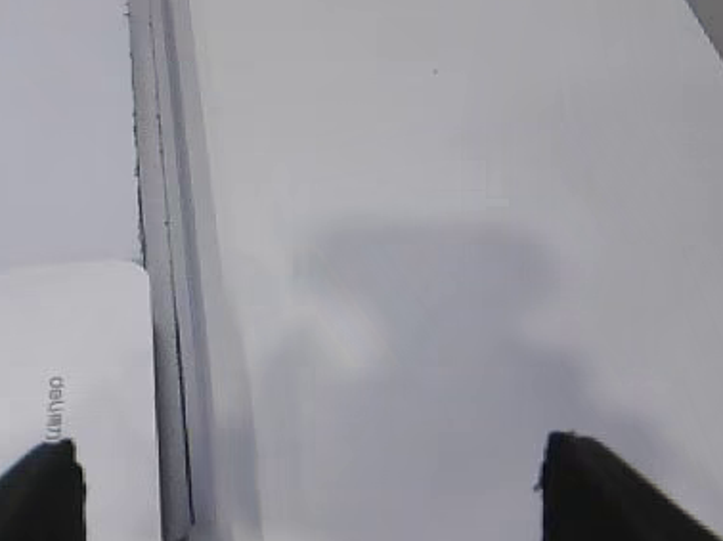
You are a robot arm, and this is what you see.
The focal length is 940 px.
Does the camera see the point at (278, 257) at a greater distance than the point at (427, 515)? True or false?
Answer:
True.
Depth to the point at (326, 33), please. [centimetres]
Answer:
48.5
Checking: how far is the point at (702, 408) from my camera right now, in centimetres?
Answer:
36.0
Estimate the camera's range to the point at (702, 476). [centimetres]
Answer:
34.2
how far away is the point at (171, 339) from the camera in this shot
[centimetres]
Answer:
35.3
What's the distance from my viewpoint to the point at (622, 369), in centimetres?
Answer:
36.8
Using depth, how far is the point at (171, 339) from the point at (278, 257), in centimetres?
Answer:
6.3
